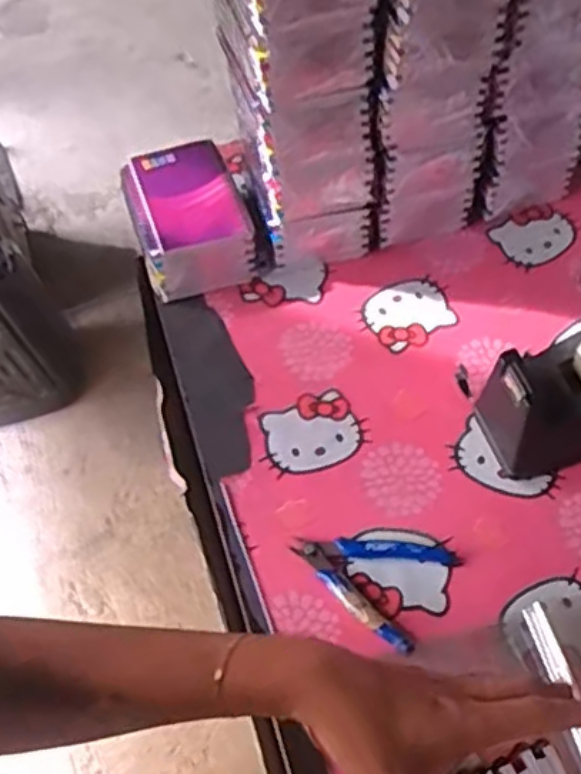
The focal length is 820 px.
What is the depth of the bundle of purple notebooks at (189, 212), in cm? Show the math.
Opposite edges: (167, 148), (212, 293)
Actual span: about 14.0 cm
Apparent span = sqrt((212 - 167)^2 + (293 - 148)^2) = 152 px
Depth = focal length * actual span / apparent span = 820 * 14.0 / 152 = 75.5 cm
